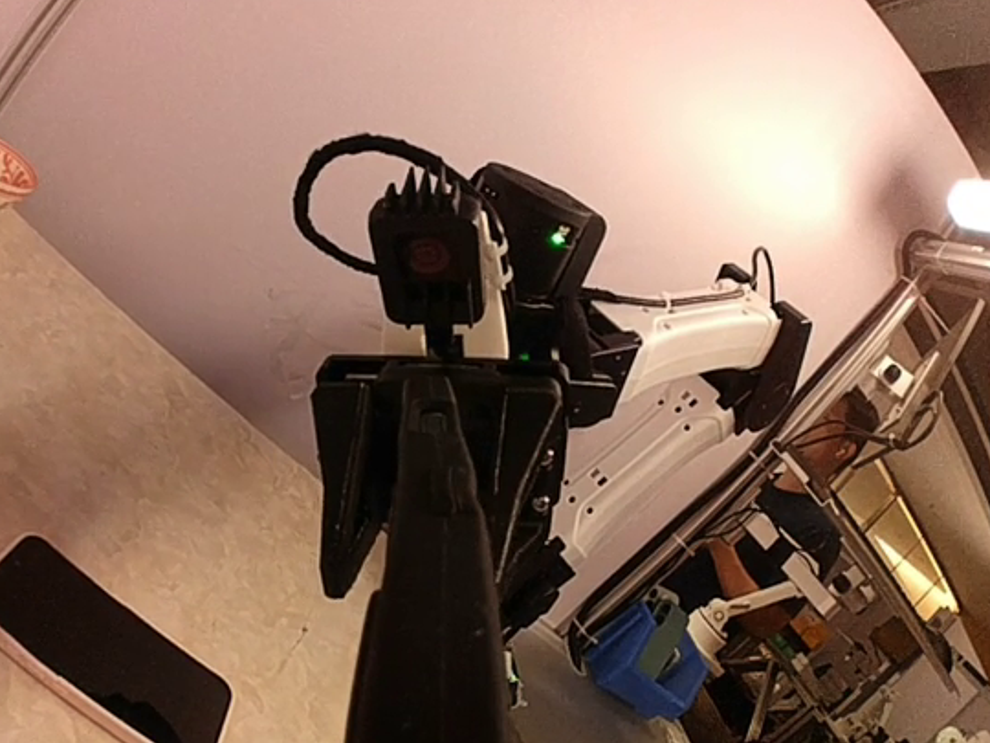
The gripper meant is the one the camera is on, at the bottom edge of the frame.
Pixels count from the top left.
Robot, how far are your fingertips from the phone at column 35, row 604, in mm? No need to be exact.
Answer:
~268 mm
